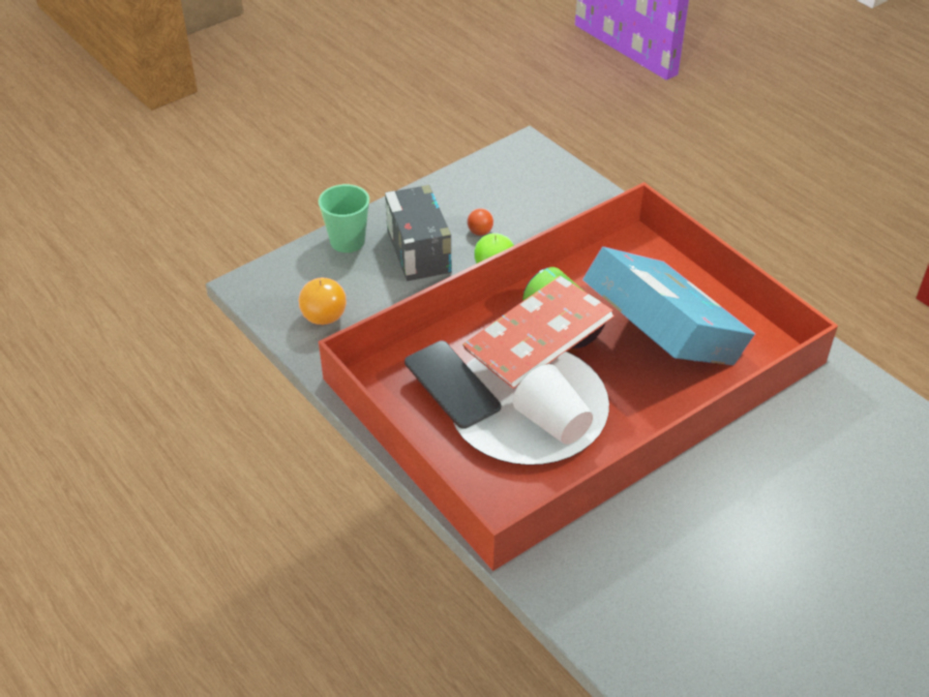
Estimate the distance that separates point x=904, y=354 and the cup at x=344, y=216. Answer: Roughly 145 cm
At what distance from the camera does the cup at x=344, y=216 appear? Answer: Roughly 182 cm
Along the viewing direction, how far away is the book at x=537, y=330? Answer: Roughly 165 cm
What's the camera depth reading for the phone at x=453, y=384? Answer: Roughly 165 cm
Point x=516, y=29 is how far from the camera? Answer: Roughly 362 cm
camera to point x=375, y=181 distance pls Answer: Roughly 310 cm
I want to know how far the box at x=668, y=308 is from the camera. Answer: Roughly 160 cm
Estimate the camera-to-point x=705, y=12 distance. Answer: Roughly 369 cm
